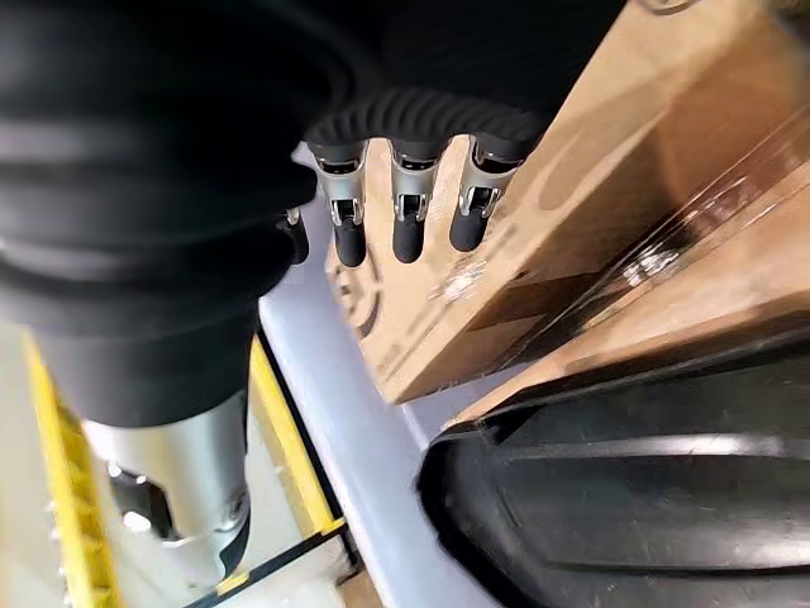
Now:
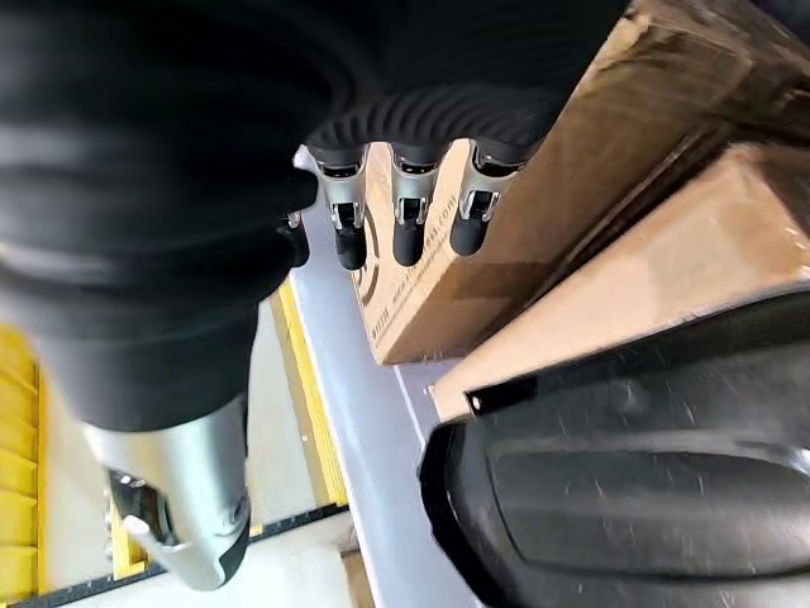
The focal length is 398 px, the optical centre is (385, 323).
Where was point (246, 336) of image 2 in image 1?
on the gripper
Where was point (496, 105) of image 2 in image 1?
on the gripper
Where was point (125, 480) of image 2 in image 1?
on the gripper
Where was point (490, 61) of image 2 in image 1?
on the gripper
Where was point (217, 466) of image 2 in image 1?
on the gripper
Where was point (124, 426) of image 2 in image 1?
on the gripper
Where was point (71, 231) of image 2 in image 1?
on the gripper
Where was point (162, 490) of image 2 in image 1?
on the gripper
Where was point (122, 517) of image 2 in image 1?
on the gripper
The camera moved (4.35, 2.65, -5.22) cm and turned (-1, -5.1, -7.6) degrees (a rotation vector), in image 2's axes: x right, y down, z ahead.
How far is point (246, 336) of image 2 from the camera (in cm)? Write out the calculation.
In image 1: it moves with the camera, so can't triangulate
Estimated depth ≈ 6.4 cm
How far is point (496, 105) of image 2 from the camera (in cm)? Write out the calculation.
In image 1: it moves with the camera, so can't triangulate
Estimated depth ≈ 7.5 cm
